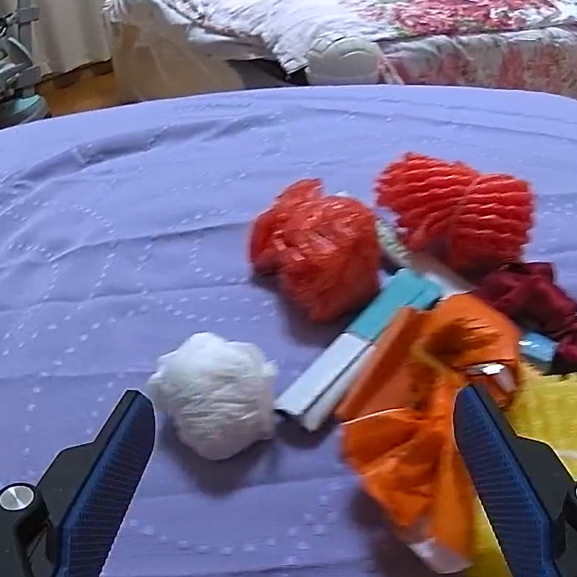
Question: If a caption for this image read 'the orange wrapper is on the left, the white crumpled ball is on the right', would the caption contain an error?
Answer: yes

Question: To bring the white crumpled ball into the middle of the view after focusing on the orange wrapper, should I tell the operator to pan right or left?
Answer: left

